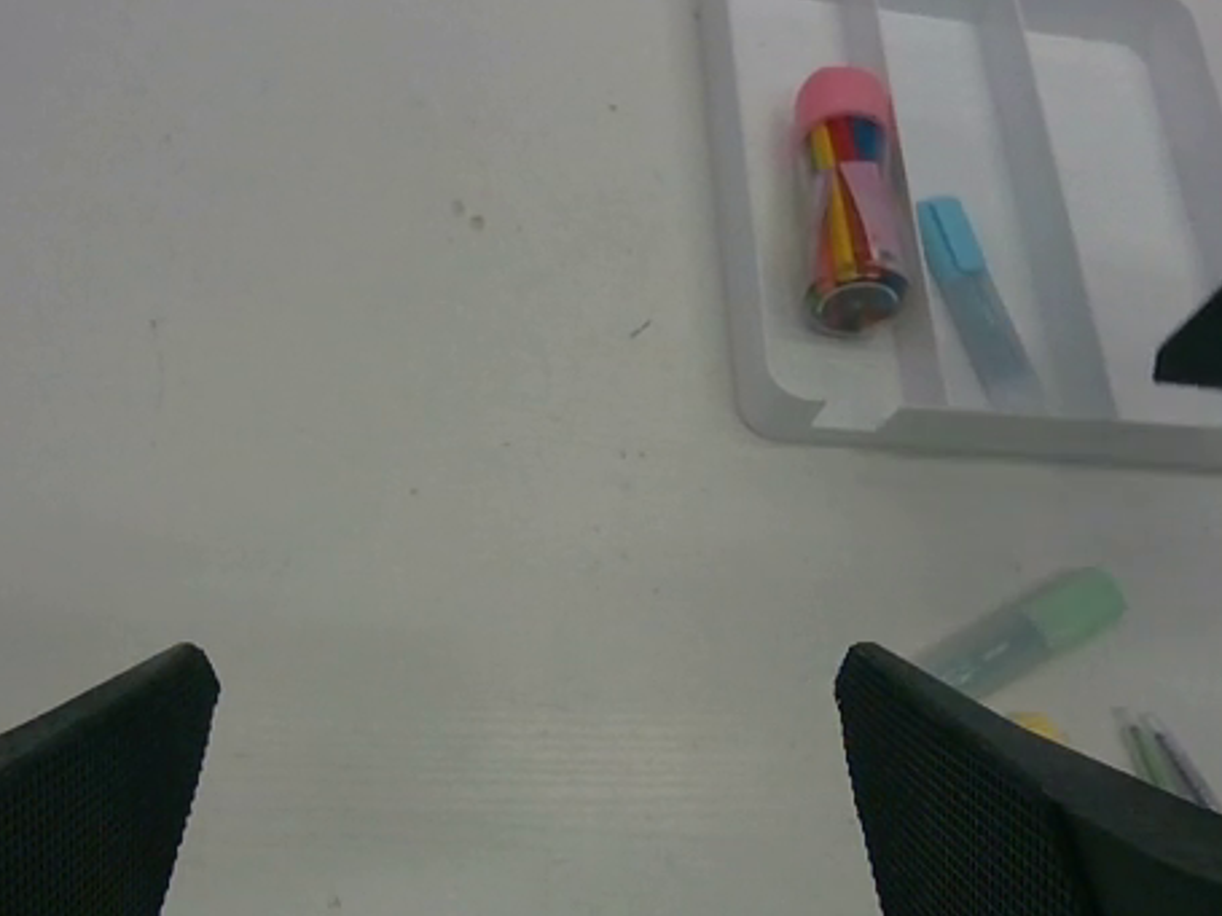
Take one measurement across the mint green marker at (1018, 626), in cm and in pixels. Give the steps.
Real size ≈ 2.6 cm
Edges: (1006, 606), (1039, 662)
Apparent size = √((1039 − 1006)² + (662 − 606)²) = 65 px
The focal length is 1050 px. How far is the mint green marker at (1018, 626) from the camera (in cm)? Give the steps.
Distance = focal length × real size / apparent size = 1050 × 2.6 / 65 = 42.0 cm
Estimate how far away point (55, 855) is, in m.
0.107
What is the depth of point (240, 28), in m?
0.470
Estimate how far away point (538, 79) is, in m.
0.490
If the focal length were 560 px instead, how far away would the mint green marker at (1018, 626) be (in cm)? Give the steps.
Distance = focal length × real size / apparent size = 560 × 2.6 / 65 = 22.4 cm
